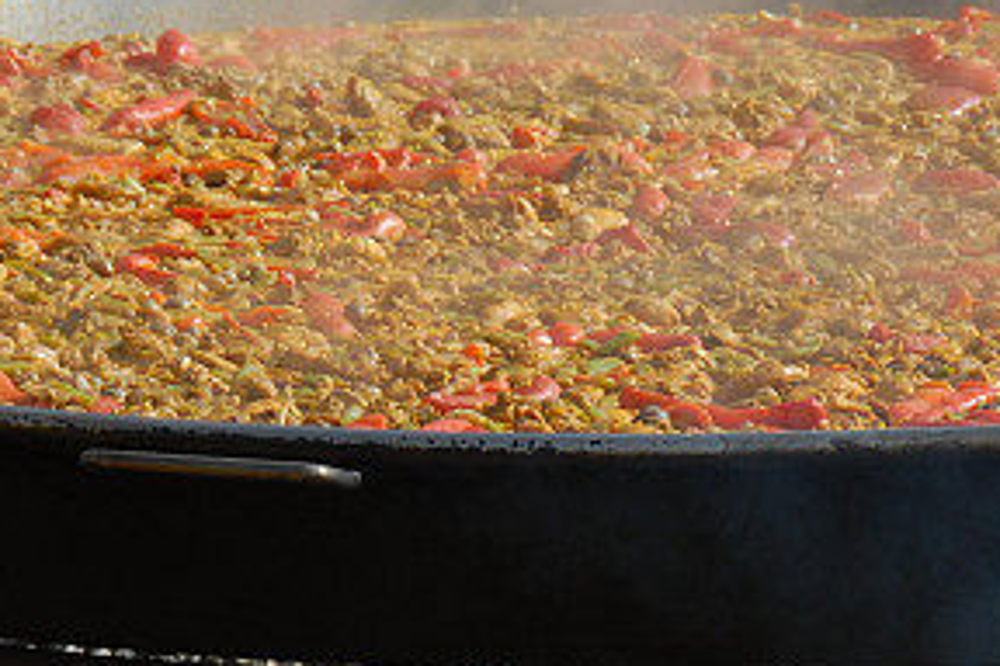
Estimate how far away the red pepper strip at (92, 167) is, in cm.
408.6
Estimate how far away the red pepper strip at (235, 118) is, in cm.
439.1
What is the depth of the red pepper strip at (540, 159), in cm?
413.7
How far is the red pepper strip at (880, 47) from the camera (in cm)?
484.0
